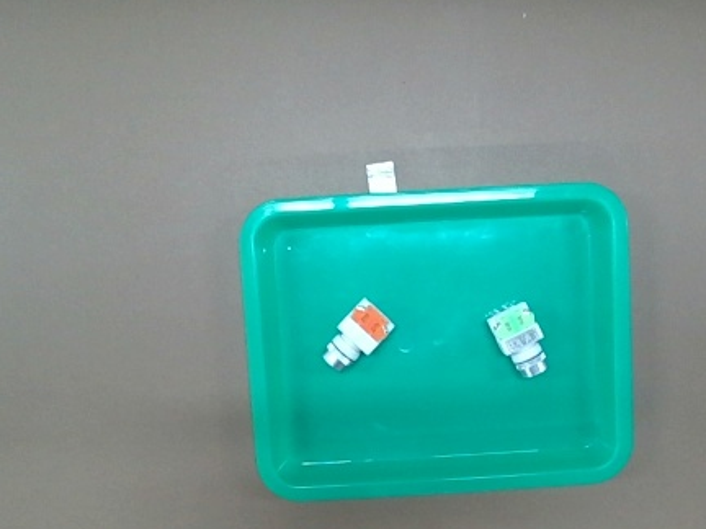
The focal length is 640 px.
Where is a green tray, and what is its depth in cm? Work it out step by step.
Location: (272, 415)
Opposite edges: (248, 352), (631, 331)
Size in pixels = √((631 - 248)² + (352 - 331)²) = 384 px
Actual size ≈ 33.3 cm
Distance from the camera = focal length × actual size / size in pixels = 640 × 33.3 / 384 = 55.5 cm
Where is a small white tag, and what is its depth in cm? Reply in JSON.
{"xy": [379, 173], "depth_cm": 56.4}
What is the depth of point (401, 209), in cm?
54.4
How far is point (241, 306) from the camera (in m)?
0.57
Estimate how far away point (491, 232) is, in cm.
56.8
